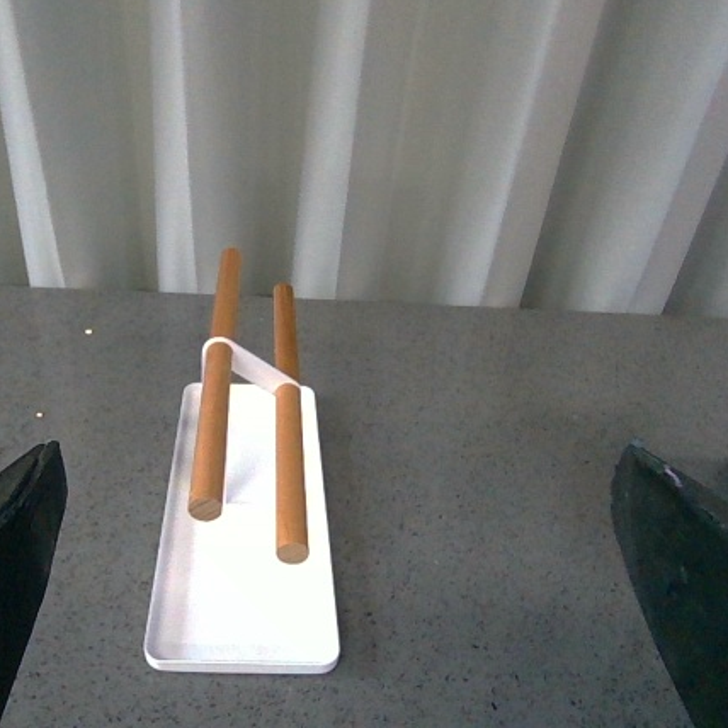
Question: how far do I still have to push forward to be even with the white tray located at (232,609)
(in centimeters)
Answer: 17.8 centimeters.

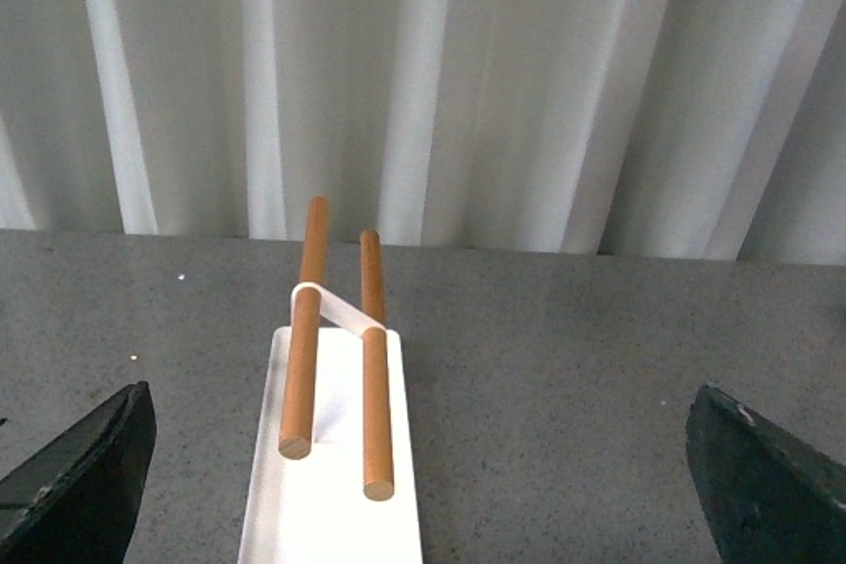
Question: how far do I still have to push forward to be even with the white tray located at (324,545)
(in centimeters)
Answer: 17.9 centimeters.

